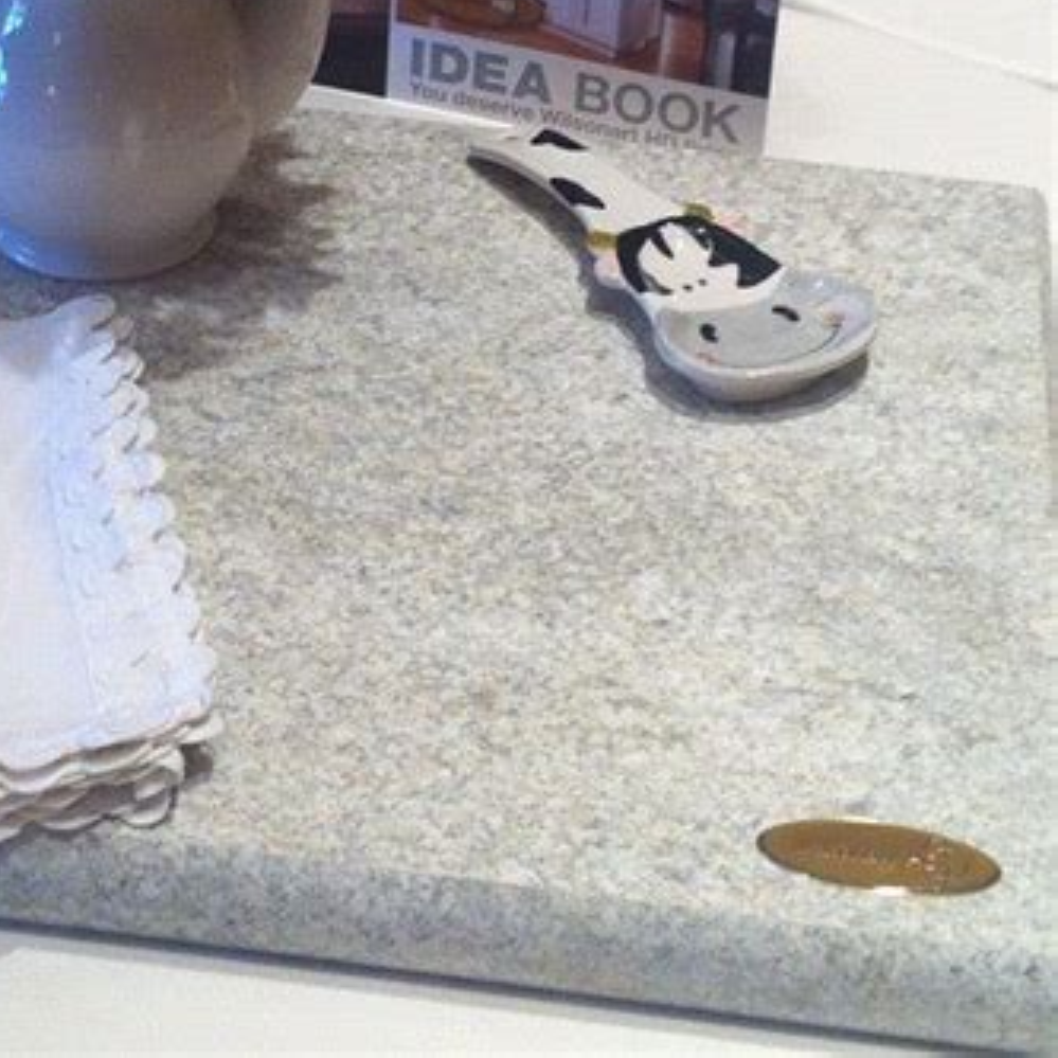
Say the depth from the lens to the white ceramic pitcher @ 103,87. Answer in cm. 153.3 centimetres.
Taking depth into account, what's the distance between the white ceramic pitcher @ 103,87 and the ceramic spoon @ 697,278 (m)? 0.250 metres.
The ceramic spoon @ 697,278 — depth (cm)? 156.7 centimetres.
